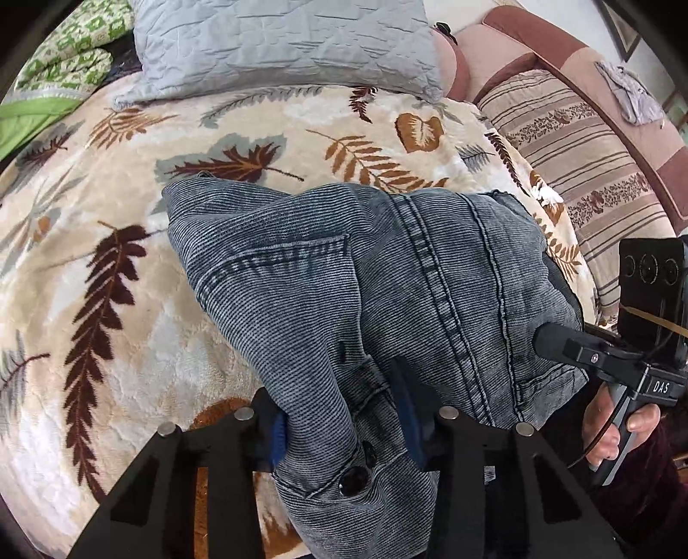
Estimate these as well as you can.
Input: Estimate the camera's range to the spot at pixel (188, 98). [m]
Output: 0.268 meters.
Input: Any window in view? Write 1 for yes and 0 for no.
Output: 0
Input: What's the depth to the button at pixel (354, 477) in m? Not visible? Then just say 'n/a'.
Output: 0.089 meters.
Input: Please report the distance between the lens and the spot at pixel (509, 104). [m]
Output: 0.502 meters.
